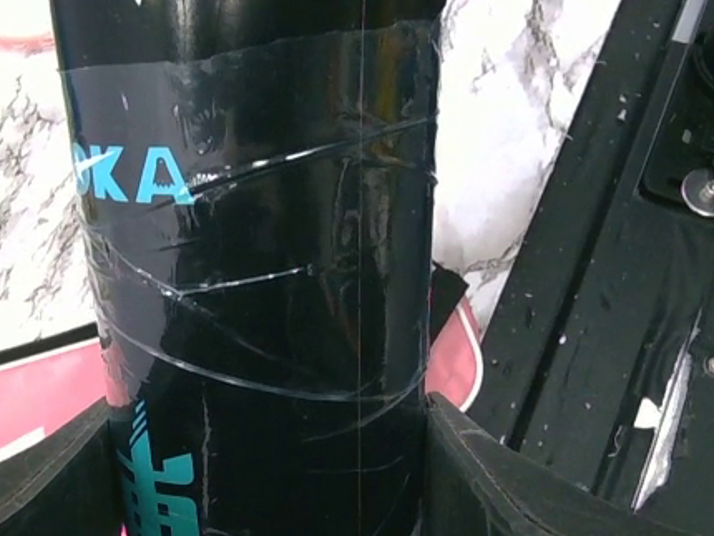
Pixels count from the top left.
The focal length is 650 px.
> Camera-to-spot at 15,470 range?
3.5 in or so.
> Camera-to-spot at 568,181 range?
15.4 in or so.
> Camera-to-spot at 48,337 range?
14.4 in or so.
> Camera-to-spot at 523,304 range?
14.3 in or so.
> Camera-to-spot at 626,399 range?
13.4 in or so.
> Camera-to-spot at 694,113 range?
15.5 in or so.
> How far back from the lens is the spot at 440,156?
Its depth is about 15.7 in.
